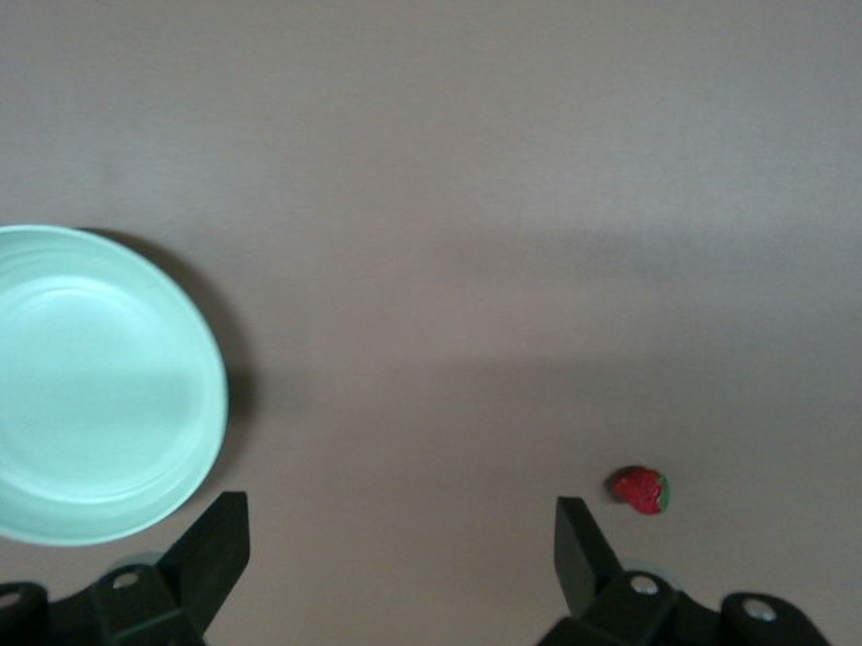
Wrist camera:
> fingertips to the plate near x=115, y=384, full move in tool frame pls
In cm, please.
Left 19.4 centimetres, then up 1.2 centimetres, then forward 16.7 centimetres.
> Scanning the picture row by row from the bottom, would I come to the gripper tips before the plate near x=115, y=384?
Yes.
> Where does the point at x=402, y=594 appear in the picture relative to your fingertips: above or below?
Below.
